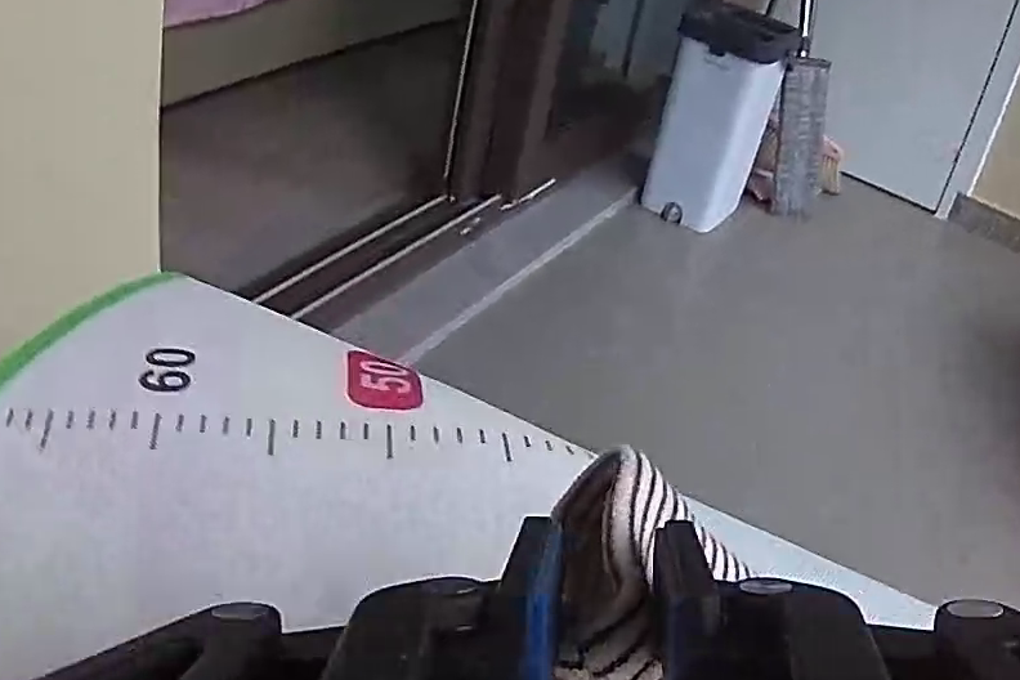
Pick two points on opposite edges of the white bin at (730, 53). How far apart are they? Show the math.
Real span ≈ 19.0 cm
Opposite edges: (666, 99), (762, 134)
Span in the image = √((762 - 666)² + (134 - 99)²) = 102 px
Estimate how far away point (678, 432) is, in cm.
131.5
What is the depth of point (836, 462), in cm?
132.6
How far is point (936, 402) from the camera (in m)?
1.503
